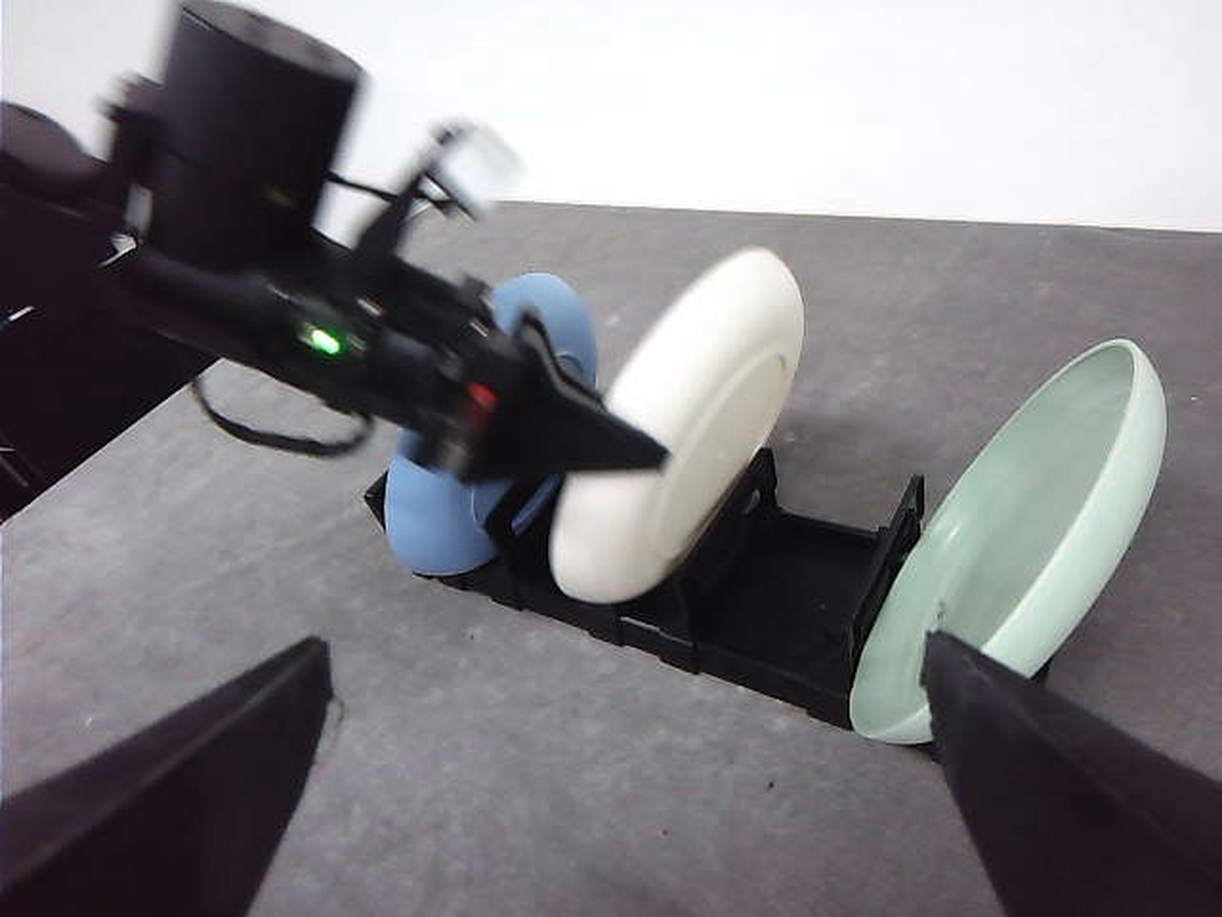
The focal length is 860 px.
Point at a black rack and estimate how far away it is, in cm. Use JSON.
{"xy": [770, 606], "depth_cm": 49.5}
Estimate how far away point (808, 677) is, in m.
0.43
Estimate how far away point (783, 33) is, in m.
0.72
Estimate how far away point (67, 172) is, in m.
0.30
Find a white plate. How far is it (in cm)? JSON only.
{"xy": [707, 381], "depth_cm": 35.1}
